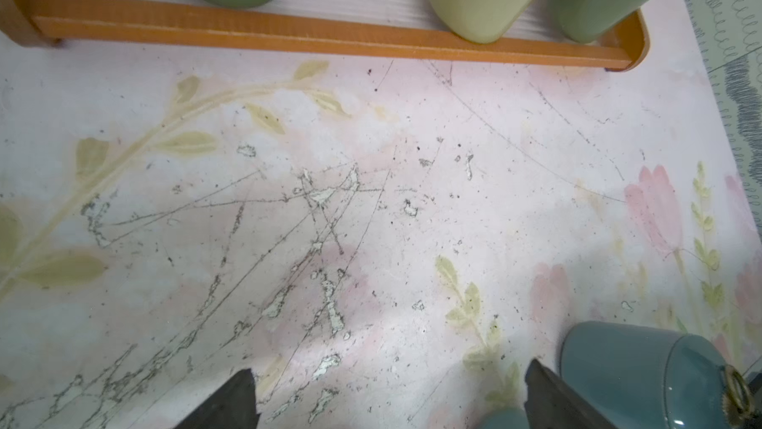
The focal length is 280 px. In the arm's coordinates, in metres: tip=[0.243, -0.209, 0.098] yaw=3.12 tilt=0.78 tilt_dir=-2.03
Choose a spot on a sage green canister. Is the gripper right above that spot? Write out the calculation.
Sage green canister: at (588, 4)
Going straight down, the gripper lands at: (338, 343)
Error right in the picture: about 0.198 m
Error up in the picture: about 0.258 m
Picture right, in the arm's axes = (cos(yaw), sin(yaw)) = (cos(3.12), sin(3.12)) = (-1.000, 0.022)
Picture up, in the arm's axes = (-sin(yaw), cos(yaw)) = (-0.022, -1.000)
Move = error right * picture right + error up * picture up = 0.198 * (-1.000, 0.022) + 0.258 * (-0.022, -1.000) = (-0.204, -0.254) m
Goal = tip + move = (0.243, -0.209) + (-0.204, -0.254) = (0.039, -0.463) m
Length of the move = sqrt((-0.204)^2 + (-0.254)^2) = 0.326 m
Lined up (within 0.02 m)? 0.326 >= 0.02, so no
